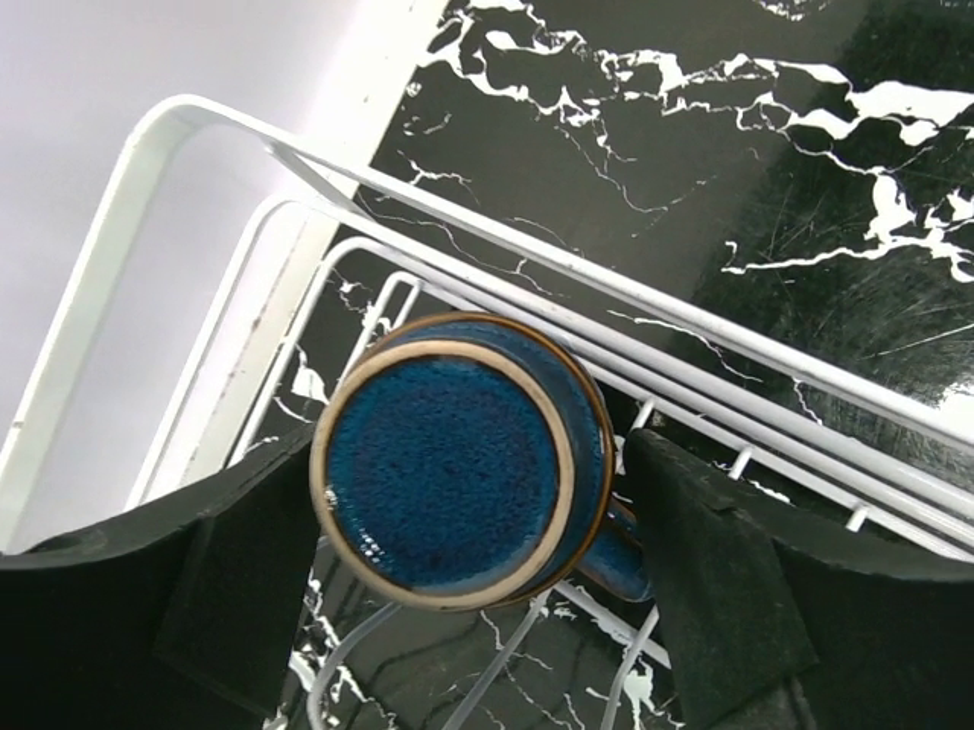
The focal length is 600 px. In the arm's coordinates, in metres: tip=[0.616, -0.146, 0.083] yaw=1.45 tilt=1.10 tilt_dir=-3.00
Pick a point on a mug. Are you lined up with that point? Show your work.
Mug: at (464, 444)
Where the gripper would land, going straight down: (481, 447)
Gap right in the picture ≈ 0.016 m, ignoring height (the point only appears left of the landing spot because of the viewpoint)
Gap up in the picture ≈ -0.002 m
Picture right, in the arm's axes = (cos(yaw), sin(yaw)) = (cos(1.45), sin(1.45)) = (0.121, 0.993)
Picture up, in the arm's axes = (-sin(yaw), cos(yaw)) = (-0.993, 0.121)
Move = gap right × picture right + gap up × picture up = 0.016 × (0.121, 0.993) + (-0.002) × (-0.993, 0.121) = (0.004, 0.016) m
Goal = tip + move = (0.616, -0.146) + (0.004, 0.016) = (0.620, -0.130) m
Distance to move = √(0.004² + 0.016²) = 0.016 m
Lined up (within 0.02 m)? 0.016 < 0.02, so yes
